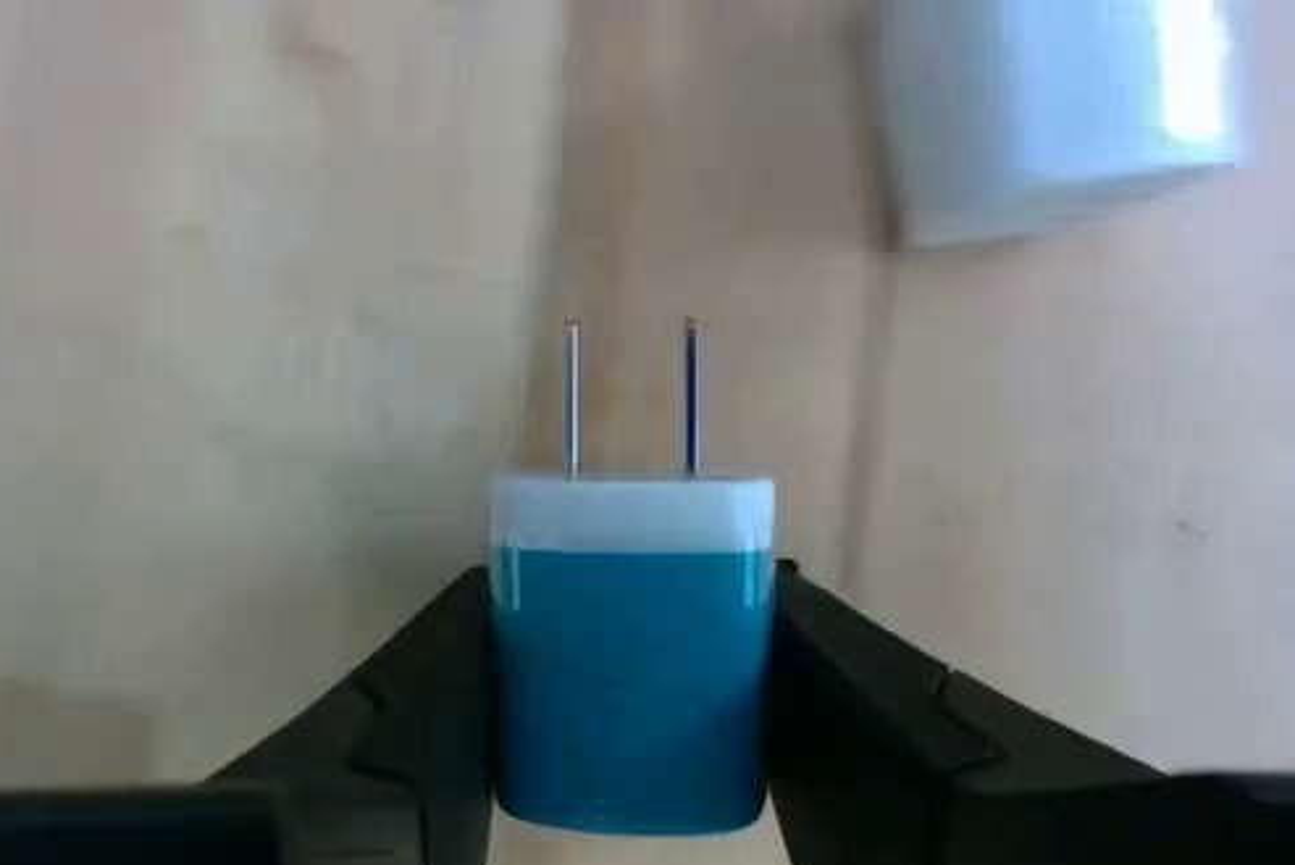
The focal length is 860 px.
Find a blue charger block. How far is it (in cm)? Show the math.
Location: (634, 566)
Edge pixels: (628, 831), (632, 482)
Apparent size = sqrt((632 - 628)**2 + (831 - 482)**2) = 349 px
True size ~ 3.8 cm
Distance from the camera = focal length * true size / apparent size = 860 * 3.8 / 349 = 9.4 cm
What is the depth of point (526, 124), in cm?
11.8
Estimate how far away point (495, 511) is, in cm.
9.2
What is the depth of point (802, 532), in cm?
12.1
